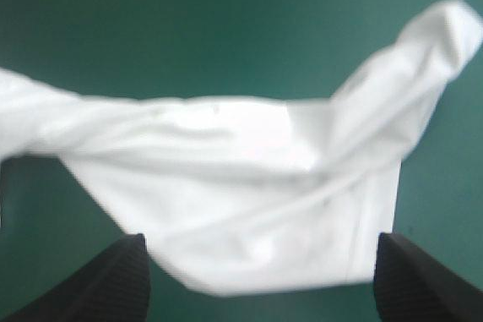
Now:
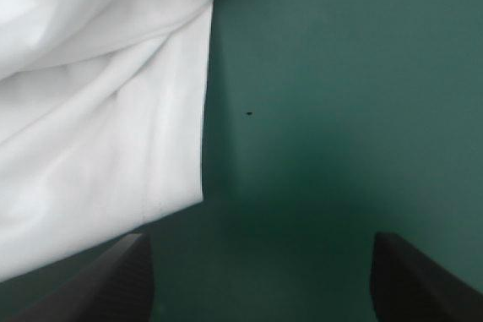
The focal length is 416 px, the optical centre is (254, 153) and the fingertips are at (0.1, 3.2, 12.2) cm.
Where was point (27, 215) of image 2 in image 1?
[259, 258]
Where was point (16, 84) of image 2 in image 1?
[262, 181]
